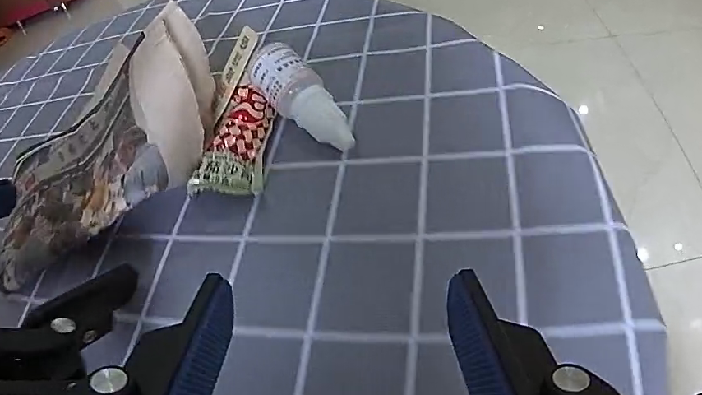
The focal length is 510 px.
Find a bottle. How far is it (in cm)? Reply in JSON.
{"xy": [279, 72], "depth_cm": 21.3}
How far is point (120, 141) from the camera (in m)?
0.195
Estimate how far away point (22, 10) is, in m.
2.637
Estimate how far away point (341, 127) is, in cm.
20.2
